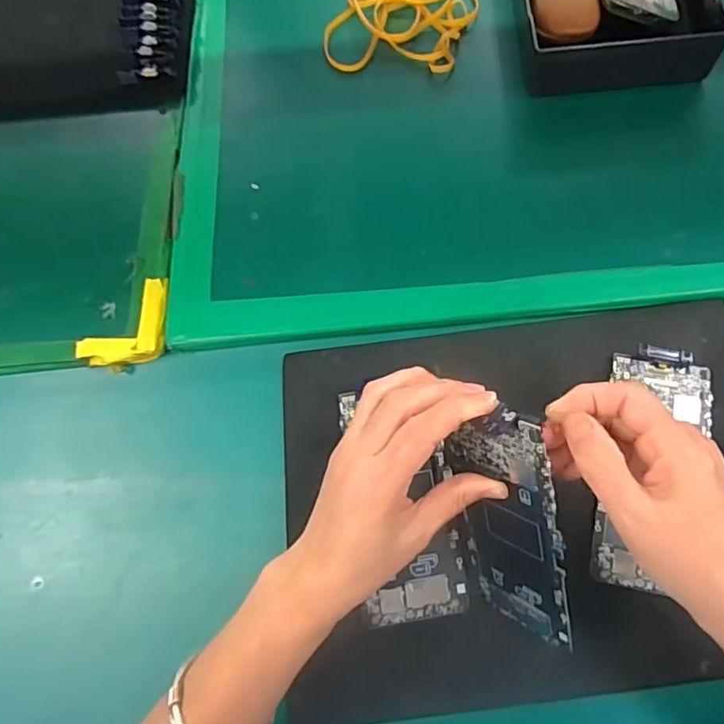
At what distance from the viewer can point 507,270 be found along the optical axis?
43.4cm

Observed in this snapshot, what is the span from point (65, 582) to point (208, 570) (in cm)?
10.1

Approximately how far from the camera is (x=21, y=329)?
484 millimetres

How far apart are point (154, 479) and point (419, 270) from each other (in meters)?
0.253

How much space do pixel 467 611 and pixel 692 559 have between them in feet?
0.582

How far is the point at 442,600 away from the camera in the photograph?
1.255 feet

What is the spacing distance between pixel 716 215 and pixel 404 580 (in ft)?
1.204

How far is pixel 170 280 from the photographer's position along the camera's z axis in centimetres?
47.3

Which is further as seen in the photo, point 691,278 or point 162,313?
point 162,313

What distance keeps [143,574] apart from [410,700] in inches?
7.97

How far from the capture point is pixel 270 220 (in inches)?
18.62

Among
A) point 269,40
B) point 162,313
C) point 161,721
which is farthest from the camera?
point 269,40

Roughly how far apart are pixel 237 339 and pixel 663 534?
1.063 feet

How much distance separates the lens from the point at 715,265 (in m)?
0.393

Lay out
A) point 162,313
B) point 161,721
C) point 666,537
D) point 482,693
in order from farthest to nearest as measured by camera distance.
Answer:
point 162,313, point 482,693, point 161,721, point 666,537

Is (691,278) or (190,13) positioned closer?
(691,278)

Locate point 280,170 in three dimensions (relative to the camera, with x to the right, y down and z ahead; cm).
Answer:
(-6.7, -16.7, 48.2)

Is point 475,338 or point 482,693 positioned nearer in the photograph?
point 482,693

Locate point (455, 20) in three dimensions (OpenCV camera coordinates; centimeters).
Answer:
(8.8, -32.1, 48.8)

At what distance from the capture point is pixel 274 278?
456mm

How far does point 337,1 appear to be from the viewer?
524 millimetres

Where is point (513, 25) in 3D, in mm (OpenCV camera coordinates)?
(141, -314, 477)

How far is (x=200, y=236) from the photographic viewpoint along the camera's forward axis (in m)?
0.478
